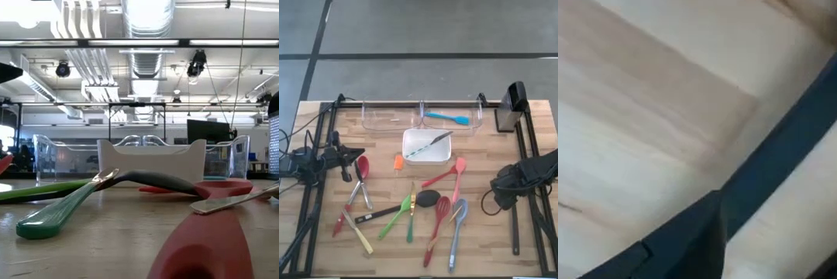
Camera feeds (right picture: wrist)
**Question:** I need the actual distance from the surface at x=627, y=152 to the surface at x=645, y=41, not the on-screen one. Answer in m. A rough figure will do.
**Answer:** 0.05 m.

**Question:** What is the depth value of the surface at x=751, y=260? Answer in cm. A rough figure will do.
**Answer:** 21 cm.

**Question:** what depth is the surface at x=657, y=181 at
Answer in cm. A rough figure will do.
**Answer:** 19 cm.

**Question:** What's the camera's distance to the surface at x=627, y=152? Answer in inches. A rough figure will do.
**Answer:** 7 in.

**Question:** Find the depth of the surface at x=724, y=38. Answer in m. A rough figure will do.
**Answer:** 0.15 m.

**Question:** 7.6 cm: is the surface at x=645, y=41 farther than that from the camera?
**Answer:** Yes.

